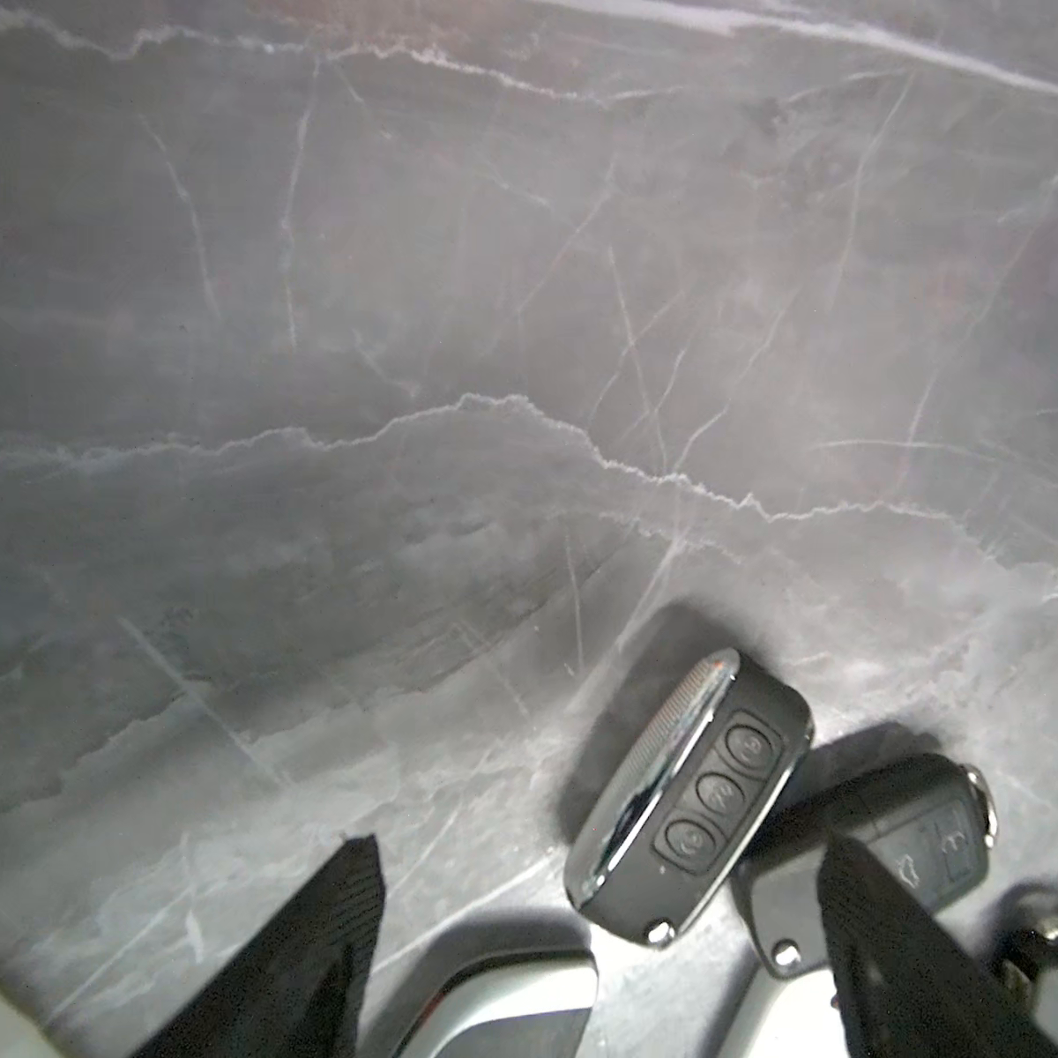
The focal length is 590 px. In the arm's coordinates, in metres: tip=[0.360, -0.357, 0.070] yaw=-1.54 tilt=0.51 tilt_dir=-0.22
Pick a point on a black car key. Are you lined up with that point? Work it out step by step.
Black car key: at (684, 802)
Where the gripper would land: (586, 752)
Error right in the image ≈ 0.022 m
Error up in the image ≈ -0.007 m
Image right, in the arm's axes = (cos(yaw), sin(yaw)) = (cos(-1.54), sin(-1.54)) = (0.031, -1.000)
Image up, in the arm's axes = (-sin(yaw), cos(yaw)) = (1.000, 0.031)
Move = error right × image right + error up × image up = 0.022 × (0.031, -1.000) + (-0.007) × (1.000, 0.031) = (-0.006, -0.022) m
New position = tip + move = (0.360, -0.357) + (-0.006, -0.022) = (0.354, -0.379) m
Length of the move = √((-0.006)² + (-0.022)²) = 0.023 m
Lined up (within 0.02 m)? 0.023 ≥ 0.02, so no
